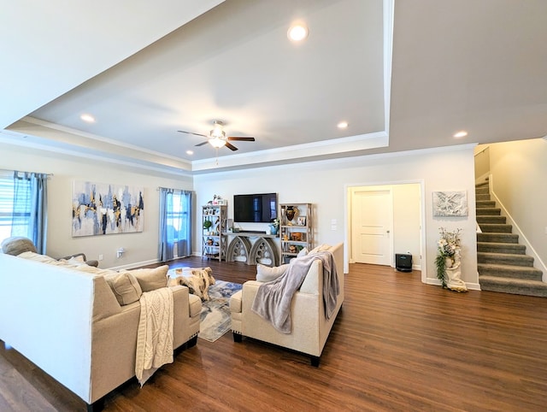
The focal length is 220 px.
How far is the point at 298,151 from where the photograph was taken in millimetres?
5023

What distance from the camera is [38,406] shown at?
163 cm

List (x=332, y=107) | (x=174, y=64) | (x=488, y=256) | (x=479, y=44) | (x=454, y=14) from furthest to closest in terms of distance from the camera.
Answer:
(x=488, y=256) → (x=332, y=107) → (x=174, y=64) → (x=479, y=44) → (x=454, y=14)

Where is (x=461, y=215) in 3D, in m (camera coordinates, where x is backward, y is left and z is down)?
(-4.15, -3.54, 0.18)

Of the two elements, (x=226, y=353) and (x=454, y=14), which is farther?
(x=226, y=353)

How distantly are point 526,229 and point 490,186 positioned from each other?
1.96 m

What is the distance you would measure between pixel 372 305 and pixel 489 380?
5.14 ft

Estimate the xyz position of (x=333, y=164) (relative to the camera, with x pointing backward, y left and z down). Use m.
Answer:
(-5.30, -1.45, -0.99)

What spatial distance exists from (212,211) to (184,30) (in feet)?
17.5

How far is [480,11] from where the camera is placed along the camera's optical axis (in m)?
1.37

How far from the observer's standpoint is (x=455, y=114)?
9.32 ft

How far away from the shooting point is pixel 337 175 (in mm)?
5273

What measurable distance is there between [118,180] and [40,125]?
183cm

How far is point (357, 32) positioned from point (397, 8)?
0.62 m

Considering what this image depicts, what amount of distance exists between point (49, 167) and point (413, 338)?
6559 mm

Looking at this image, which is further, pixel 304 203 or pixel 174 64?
pixel 304 203

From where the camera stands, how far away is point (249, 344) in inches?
96.4

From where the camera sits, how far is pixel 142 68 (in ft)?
7.60

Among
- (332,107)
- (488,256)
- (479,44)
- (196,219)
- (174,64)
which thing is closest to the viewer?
(479,44)

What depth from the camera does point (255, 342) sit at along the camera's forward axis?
8.14 ft

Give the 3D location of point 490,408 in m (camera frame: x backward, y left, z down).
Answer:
(-1.63, -1.60, 1.49)

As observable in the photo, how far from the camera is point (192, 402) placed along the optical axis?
168cm

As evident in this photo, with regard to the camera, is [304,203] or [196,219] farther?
[196,219]
